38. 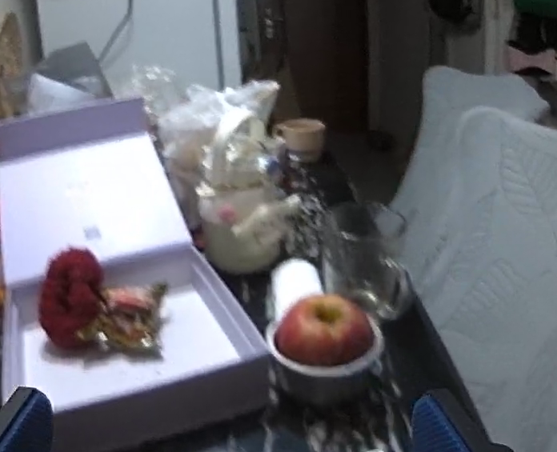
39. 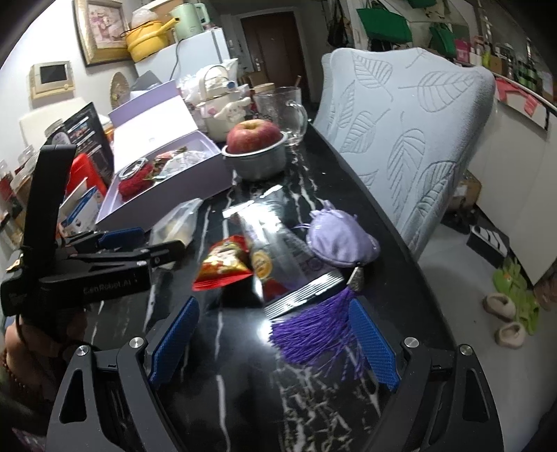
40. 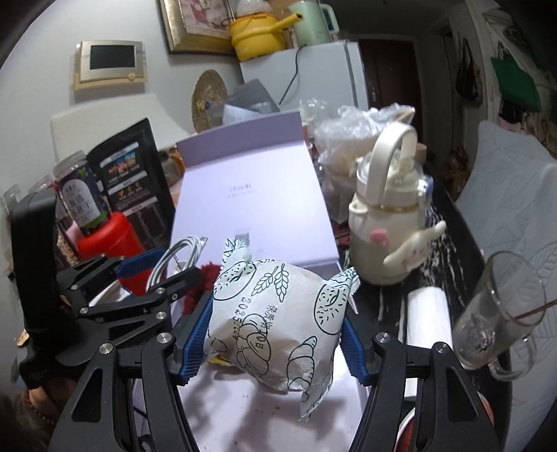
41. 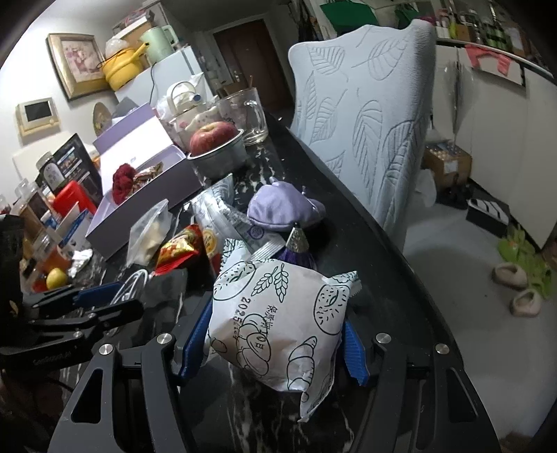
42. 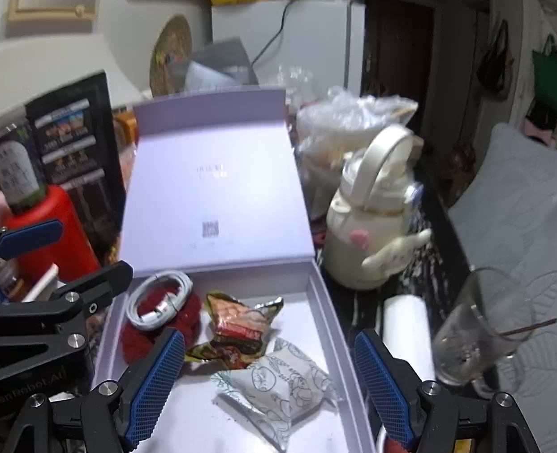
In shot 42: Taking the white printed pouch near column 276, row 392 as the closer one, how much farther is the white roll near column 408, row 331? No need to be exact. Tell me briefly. 7 centimeters behind.
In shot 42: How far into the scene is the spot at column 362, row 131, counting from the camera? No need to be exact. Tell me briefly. I'd estimate 34 centimeters.
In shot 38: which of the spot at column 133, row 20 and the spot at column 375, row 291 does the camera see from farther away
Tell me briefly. That would be the spot at column 133, row 20.
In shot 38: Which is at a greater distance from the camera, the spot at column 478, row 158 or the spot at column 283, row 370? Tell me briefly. I'd go with the spot at column 478, row 158.
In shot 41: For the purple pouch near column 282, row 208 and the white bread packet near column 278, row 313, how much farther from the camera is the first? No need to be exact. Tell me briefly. 8 centimeters.
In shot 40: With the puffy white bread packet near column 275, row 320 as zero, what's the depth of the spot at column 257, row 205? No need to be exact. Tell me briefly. The spot at column 257, row 205 is 21 centimeters farther back.
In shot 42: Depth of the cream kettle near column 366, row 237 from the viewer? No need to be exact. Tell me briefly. About 27 centimeters from the camera.
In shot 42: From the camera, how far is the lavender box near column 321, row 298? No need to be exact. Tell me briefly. Somewhere near 27 centimeters.
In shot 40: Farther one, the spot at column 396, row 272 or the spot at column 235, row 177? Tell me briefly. The spot at column 235, row 177, it's more distant.
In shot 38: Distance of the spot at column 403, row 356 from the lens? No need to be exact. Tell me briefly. It's roughly 46 centimeters from the lens.
